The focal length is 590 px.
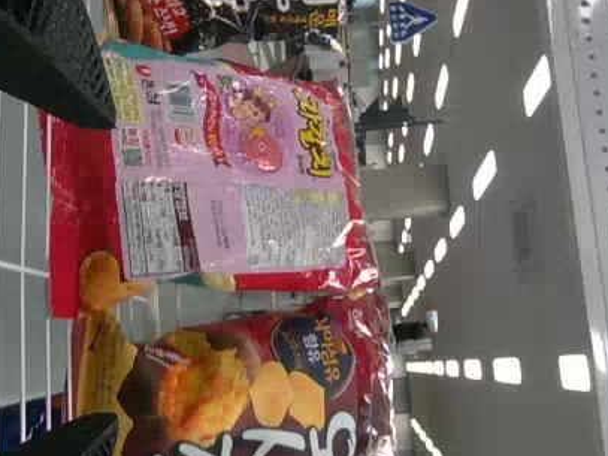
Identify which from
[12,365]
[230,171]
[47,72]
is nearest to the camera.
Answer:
[47,72]

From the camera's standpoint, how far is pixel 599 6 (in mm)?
486

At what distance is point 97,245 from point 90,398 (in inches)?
3.54

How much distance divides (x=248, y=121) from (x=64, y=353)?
0.187 metres

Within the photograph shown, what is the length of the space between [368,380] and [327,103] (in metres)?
0.219

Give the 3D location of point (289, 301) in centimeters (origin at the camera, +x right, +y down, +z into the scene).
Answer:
(-1.1, 5.6, 44.8)

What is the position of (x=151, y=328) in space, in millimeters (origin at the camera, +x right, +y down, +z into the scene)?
(-112, 75, 441)

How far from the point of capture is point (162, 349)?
0.368 m

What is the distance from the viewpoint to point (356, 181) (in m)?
0.470

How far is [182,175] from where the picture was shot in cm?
36.7

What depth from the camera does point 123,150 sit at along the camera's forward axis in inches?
13.85

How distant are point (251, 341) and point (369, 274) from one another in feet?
0.381

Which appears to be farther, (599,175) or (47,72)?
(599,175)

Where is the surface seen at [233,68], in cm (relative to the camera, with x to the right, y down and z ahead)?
(-4.8, -11.1, 42.4)

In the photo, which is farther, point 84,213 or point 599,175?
point 599,175

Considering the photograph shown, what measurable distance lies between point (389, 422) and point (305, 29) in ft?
1.055

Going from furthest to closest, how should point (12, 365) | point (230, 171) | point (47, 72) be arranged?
point (230, 171) → point (12, 365) → point (47, 72)

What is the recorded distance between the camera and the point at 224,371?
369 millimetres

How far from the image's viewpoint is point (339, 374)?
1.360 ft

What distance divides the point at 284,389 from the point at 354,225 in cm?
14.1

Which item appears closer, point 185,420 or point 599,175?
point 185,420

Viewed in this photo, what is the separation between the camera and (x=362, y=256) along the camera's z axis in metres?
0.458

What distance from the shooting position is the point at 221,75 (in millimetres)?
410
